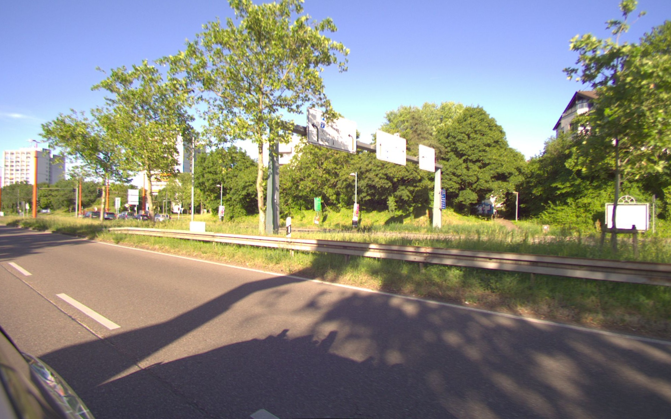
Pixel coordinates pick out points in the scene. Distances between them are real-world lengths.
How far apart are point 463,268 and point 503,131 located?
3993cm

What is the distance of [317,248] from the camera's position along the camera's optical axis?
894 cm

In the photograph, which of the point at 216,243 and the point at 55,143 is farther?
the point at 55,143

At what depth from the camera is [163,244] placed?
13.4 meters

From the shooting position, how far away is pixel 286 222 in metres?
9.74

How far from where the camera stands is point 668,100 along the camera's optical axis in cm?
700

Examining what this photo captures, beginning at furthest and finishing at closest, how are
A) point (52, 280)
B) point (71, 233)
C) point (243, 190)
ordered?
point (243, 190)
point (71, 233)
point (52, 280)

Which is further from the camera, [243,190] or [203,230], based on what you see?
[243,190]

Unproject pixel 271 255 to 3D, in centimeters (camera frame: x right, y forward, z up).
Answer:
(-165, 977, -127)

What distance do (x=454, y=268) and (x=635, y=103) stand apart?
529 centimetres

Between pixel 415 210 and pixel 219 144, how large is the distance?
28.1 metres

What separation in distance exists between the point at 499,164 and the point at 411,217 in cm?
1096

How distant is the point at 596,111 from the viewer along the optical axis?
778 centimetres

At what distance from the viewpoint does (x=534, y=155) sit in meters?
45.6

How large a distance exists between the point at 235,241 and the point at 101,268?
144 inches

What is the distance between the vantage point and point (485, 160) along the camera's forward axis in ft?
123

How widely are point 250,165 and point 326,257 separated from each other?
53506 millimetres

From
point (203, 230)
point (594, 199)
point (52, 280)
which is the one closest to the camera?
point (52, 280)

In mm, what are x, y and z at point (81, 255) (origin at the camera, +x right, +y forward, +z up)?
(-8384, 11757, -1553)

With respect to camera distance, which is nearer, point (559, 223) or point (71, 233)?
point (71, 233)

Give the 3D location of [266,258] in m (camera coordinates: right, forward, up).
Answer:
(-1.75, 9.57, -1.33)

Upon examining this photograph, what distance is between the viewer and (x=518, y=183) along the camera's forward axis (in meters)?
38.2

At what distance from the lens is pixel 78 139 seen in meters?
27.7
